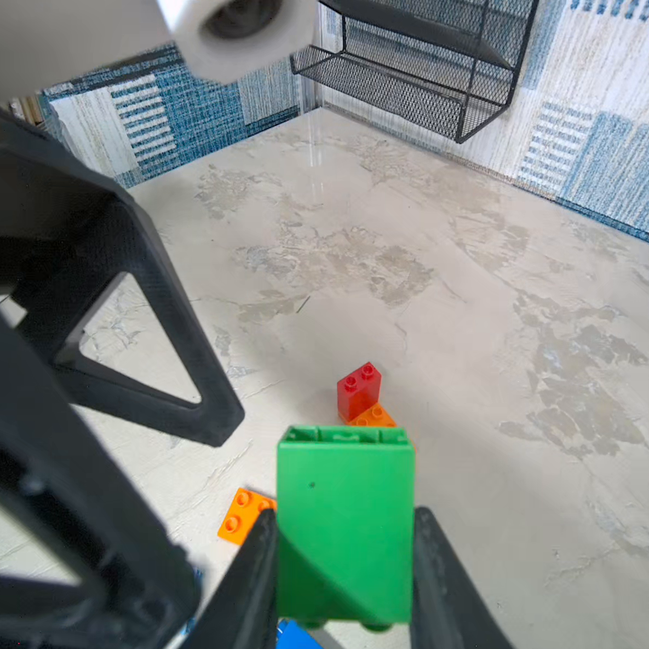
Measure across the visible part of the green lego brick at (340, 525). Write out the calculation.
Physical size ≈ 3.3 cm
Edge pixels: (278, 525), (413, 526)
Size in pixels = √((413 − 278)² + (526 − 525)²) = 135 px
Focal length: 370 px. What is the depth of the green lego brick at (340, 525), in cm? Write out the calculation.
Depth = focal length × physical size / size in pixels = 370 × 3.3 / 135 = 9.0 cm
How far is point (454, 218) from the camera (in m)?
0.50
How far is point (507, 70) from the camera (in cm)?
48.3
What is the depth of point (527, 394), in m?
0.33
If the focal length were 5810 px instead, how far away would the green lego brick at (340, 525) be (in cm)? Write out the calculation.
Depth = focal length × physical size / size in pixels = 5810 × 3.3 / 135 = 142.0 cm
